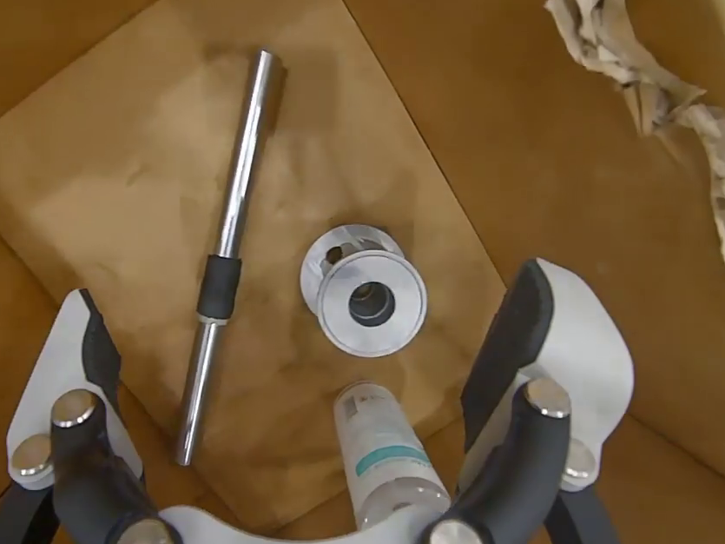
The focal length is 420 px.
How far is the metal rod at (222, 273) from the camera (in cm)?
22.7
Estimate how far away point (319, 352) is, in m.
0.247
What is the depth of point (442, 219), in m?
0.239
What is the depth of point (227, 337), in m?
0.242
